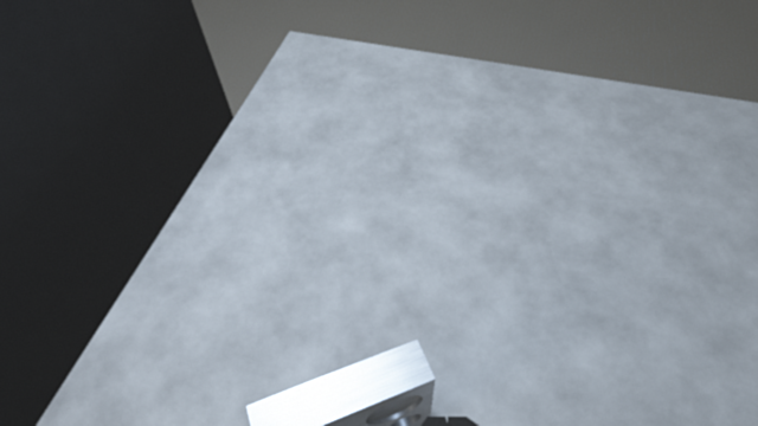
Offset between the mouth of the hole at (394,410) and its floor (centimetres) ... 0.4 centimetres
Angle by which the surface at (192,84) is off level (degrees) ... 90 degrees
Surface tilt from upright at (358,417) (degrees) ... 1 degree
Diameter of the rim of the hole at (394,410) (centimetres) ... 5.2 centimetres
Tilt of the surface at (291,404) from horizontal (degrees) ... 0 degrees
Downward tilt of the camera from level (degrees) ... 54 degrees
